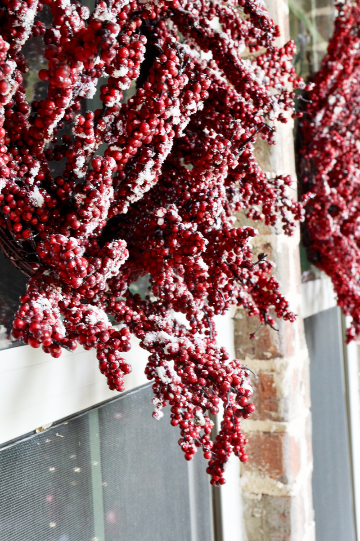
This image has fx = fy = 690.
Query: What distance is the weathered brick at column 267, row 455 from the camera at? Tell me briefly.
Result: Approximately 82.5 cm.
